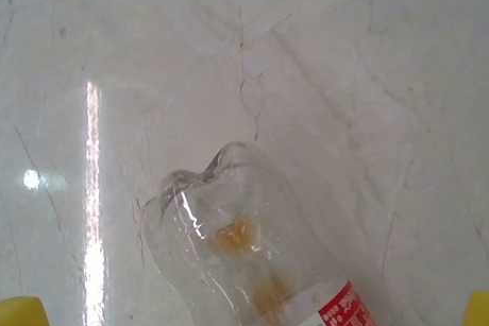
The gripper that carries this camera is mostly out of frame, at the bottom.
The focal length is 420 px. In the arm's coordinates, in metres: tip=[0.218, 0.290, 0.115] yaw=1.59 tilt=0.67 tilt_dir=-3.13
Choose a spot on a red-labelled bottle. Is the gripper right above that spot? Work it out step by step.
Red-labelled bottle: pixel (269, 307)
Where the gripper would land: (252, 291)
Gap right in the picture ≈ 0.006 m
Gap up in the picture ≈ -0.004 m
Picture right, in the arm's axes = (cos(yaw), sin(yaw)) = (cos(1.59), sin(1.59)) = (-0.019, 1.000)
Picture up, in the arm's axes = (-sin(yaw), cos(yaw)) = (-1.000, -0.019)
Move = gap right × picture right + gap up × picture up = 0.006 × (-0.019, 1.000) + (-0.004) × (-1.000, -0.019) = (0.004, 0.006) m
Goal = tip + move = (0.218, 0.290) + (0.004, 0.006) = (0.222, 0.296) m
Distance to move = √(0.004² + 0.006²) = 0.007 m
Lined up (within 0.02 m)? 0.007 < 0.02, so yes
